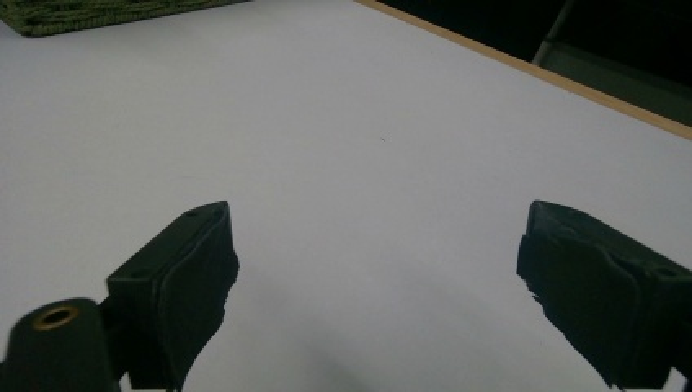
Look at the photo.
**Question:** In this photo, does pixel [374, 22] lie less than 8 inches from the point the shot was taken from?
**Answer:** No.

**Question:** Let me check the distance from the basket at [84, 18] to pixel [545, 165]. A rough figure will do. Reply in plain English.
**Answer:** Pixel [545, 165] lies at a distance from the basket at [84, 18] of about 15 inches.

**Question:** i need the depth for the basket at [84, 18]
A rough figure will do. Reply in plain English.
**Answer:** In camera coordinates, the basket at [84, 18] has a depth of 11 inches.

